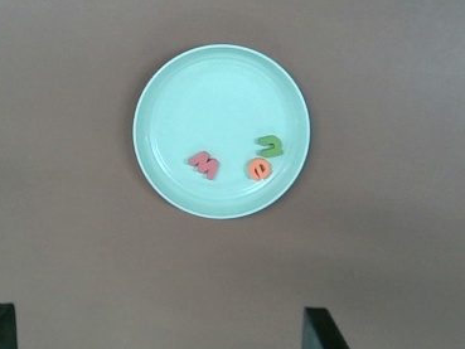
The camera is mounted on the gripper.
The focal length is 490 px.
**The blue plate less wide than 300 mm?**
yes

